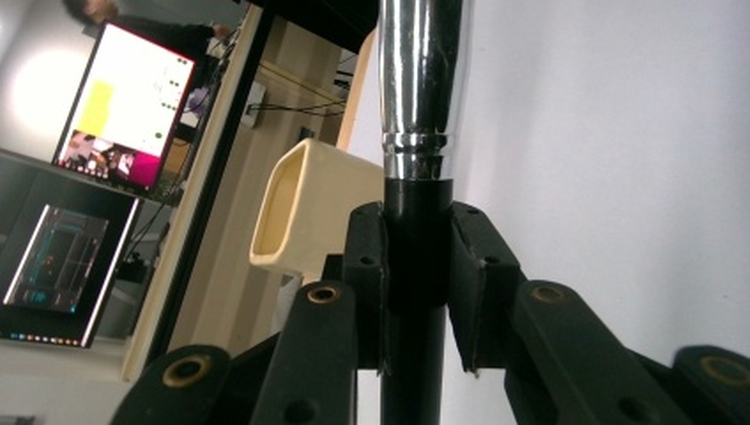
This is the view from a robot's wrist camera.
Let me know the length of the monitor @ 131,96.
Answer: 23.2 in
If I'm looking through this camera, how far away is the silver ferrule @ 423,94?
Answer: 2.9 in
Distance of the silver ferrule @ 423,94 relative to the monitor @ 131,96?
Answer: 71.4 in
